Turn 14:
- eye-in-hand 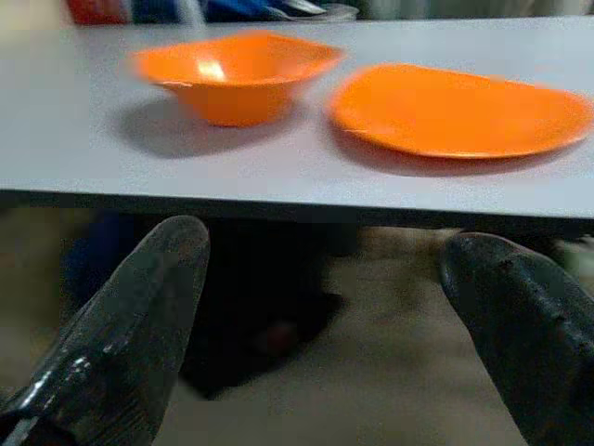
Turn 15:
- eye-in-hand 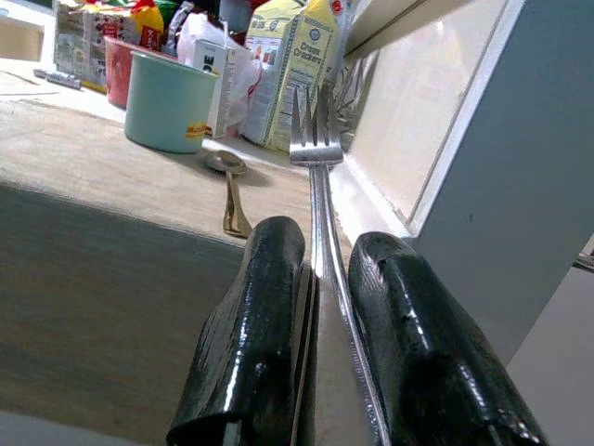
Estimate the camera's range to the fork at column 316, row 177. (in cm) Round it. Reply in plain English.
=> The distance from the camera to the fork at column 316, row 177 is 16 cm.
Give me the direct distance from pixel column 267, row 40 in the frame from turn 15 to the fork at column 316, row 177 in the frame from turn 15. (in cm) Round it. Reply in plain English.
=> As the crow flies, pixel column 267, row 40 in the frame from turn 15 to the fork at column 316, row 177 in the frame from turn 15 is 39 cm.
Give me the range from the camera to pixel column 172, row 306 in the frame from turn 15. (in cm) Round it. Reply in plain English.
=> The depth at pixel column 172, row 306 in the frame from turn 15 is 22 cm.
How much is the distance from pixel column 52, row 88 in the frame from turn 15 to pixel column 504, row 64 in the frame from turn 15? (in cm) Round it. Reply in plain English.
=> distance from pixel column 52, row 88 in the frame from turn 15 to pixel column 504, row 64 in the frame from turn 15 is roughly 50 cm
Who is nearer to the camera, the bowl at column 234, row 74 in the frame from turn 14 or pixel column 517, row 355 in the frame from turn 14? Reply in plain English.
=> In the depth comparison of the bowl at column 234, row 74 in the frame from turn 14 and pixel column 517, row 355 in the frame from turn 14, the closer one is pixel column 517, row 355 in the frame from turn 14.
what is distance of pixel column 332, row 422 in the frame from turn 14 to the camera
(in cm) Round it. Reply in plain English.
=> Looking through the camera, pixel column 332, row 422 in the frame from turn 14 is about 79 cm away.
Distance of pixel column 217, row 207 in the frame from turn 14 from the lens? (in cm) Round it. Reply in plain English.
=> Seen from the camera, pixel column 217, row 207 in the frame from turn 14 lies at a depth of 25 cm.
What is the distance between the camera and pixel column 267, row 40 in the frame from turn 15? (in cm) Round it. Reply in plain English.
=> From the look of it, pixel column 267, row 40 in the frame from turn 15 is 48 cm from the camera.
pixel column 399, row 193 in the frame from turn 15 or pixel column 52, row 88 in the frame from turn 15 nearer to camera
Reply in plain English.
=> Between pixel column 399, row 193 in the frame from turn 15 and pixel column 52, row 88 in the frame from turn 15, the lens is nearest to pixel column 399, row 193 in the frame from turn 15.
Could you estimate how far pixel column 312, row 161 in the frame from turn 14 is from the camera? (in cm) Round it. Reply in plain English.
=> From the lens, pixel column 312, row 161 in the frame from turn 14 is about 29 cm away.
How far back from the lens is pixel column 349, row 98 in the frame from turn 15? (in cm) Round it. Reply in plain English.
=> The camera sees pixel column 349, row 98 in the frame from turn 15 at a depth of 55 cm.
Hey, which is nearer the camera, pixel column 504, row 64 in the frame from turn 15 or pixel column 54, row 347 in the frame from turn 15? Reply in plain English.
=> Looking at pixel column 504, row 64 in the frame from turn 15 and pixel column 54, row 347 in the frame from turn 15, the camera sits closer to pixel column 504, row 64 in the frame from turn 15.
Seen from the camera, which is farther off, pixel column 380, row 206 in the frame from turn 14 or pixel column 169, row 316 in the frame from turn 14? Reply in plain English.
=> As for pixel column 380, row 206 in the frame from turn 14 and pixel column 169, row 316 in the frame from turn 14, the farther away is pixel column 380, row 206 in the frame from turn 14.
